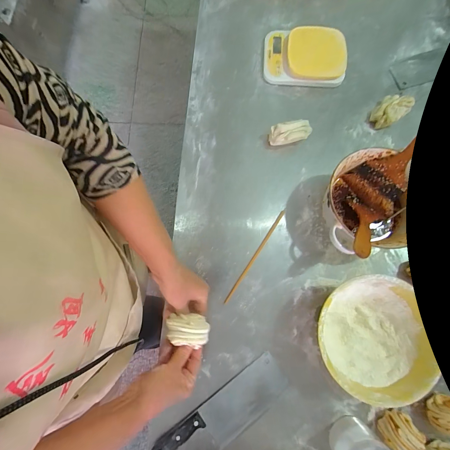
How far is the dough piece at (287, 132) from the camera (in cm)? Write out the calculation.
Opposite edges: (267, 138), (312, 128)
True span ≈ 10.5 cm
Span in the image = √((312 - 267)² + (138 - 128)²) = 46 px
Focal length ≈ 250 px
Depth = focal length · true span / span in the image = 250 · 10.5 / 46 = 57.1 cm
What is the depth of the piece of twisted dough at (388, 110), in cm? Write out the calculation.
Opposite edges: (371, 127), (412, 96)
True span ≈ 12.1 cm
Span in the image = √((412 - 371)² + (127 - 96)²) = 51 px
Depth = focal length · true span / span in the image = 250 · 12.1 / 51 = 59.3 cm
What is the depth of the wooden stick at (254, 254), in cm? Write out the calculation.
Opposite edges: (284, 210), (224, 303)
True span ≈ 24.1 cm
Span in the image = √((284 - 224)² + (303 - 210)²) = 111 px
Depth = focal length · true span / span in the image = 250 · 24.1 / 111 = 54.3 cm
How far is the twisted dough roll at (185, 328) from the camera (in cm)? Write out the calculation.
Opposite edges: (165, 330), (210, 330)
True span ≈ 7.4 cm
Span in the image = 210 - 165 = 45 px
Depth = focal length · true span / span in the image = 250 · 7.4 / 45 = 41.1 cm
